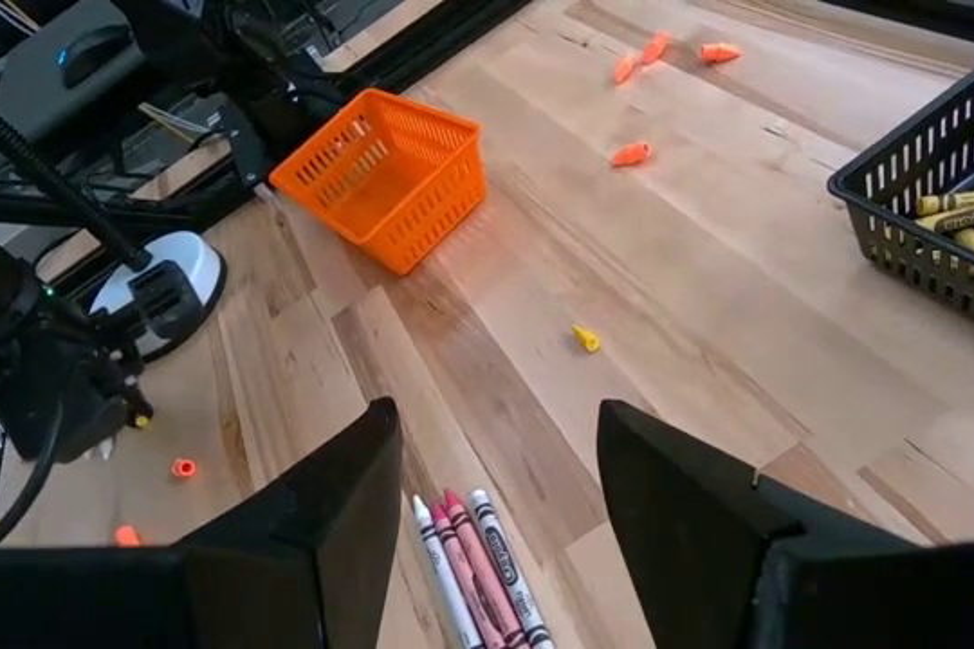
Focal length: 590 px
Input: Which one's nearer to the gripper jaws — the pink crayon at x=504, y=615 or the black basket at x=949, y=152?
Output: The pink crayon.
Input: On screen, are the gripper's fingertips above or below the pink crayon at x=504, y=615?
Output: Above.
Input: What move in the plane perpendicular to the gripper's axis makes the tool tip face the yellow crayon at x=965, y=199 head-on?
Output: Right by 0.224 m and up by 0.016 m.
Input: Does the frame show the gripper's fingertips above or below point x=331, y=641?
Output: Above.
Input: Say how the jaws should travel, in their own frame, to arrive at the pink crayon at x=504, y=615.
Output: Right by 0.012 m, down by 0.154 m and forward by 0.099 m.
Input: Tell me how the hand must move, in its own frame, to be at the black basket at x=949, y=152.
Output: Right by 0.220 m, up by 0.036 m and forward by 0.185 m.
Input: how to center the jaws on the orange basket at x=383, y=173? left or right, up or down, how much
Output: Left by 0.071 m and up by 0.000 m.
